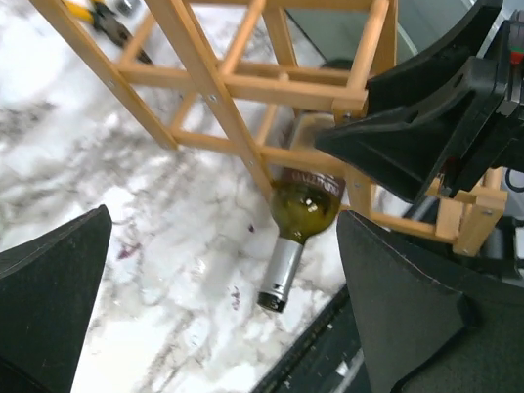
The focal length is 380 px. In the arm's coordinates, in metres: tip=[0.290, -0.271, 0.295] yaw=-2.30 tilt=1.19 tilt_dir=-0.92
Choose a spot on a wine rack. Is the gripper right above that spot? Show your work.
Wine rack: at (468, 216)
Where the gripper would land: (118, 254)
Gap right in the picture ≈ 0.259 m
Gap up in the picture ≈ 0.029 m
Picture right, in the arm's axes = (cos(yaw), sin(yaw)) = (cos(-2.30), sin(-2.30)) = (-0.666, -0.746)
Picture up, in the arm's axes = (-sin(yaw), cos(yaw)) = (0.746, -0.666)
Move = gap right · picture right + gap up · picture up = 0.259 · (-0.666, -0.746) + 0.029 · (0.746, -0.666) = (-0.151, -0.213) m
Target = tip + move = (0.290, -0.271) + (-0.151, -0.213) = (0.139, -0.484) m
Length of the move = √((-0.151)² + (-0.213)²) = 0.261 m
Lined up (within 0.02 m)? 0.261 ≥ 0.02, so no
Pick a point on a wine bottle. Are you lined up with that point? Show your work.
Wine bottle: at (306, 198)
Where the gripper would land: (118, 254)
Gap right in the picture ≈ 0.163 m
Gap up in the picture ≈ 0.055 m
Picture right, in the arm's axes = (cos(yaw), sin(yaw)) = (cos(-2.30), sin(-2.30)) = (-0.666, -0.746)
Picture up, in the arm's axes = (-sin(yaw), cos(yaw)) = (0.746, -0.666)
Move = gap right · picture right + gap up · picture up = 0.163 · (-0.666, -0.746) + 0.055 · (0.746, -0.666) = (-0.068, -0.158) m
Target = tip + move = (0.290, -0.271) + (-0.068, -0.158) = (0.222, -0.429) m
Length of the move = √((-0.068)² + (-0.158)²) = 0.172 m
Lined up (within 0.02 m)? 0.172 ≥ 0.02, so no
